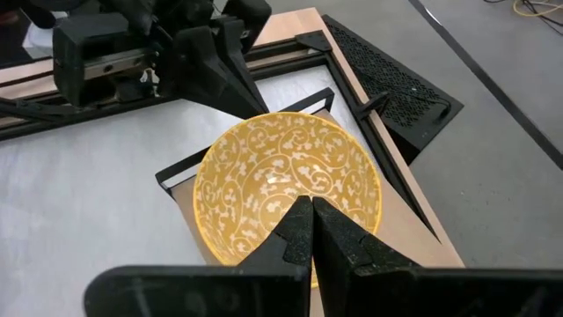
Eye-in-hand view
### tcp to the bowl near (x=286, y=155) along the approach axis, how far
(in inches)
5.0 in

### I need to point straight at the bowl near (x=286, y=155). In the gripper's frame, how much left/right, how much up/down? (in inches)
left 0.3 in and down 0.9 in

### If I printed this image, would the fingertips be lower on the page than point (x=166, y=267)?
no

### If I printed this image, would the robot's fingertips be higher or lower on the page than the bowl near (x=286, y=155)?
lower

